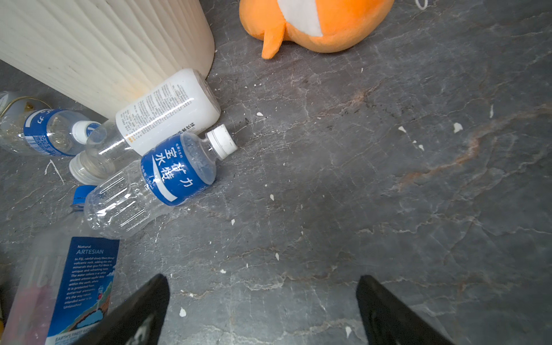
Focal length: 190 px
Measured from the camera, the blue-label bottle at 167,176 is 18 centimetres away.
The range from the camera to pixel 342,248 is 18 centimetres.
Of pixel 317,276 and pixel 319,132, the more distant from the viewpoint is pixel 319,132.
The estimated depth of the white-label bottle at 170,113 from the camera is 21 centimetres.
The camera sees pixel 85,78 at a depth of 20 centimetres.
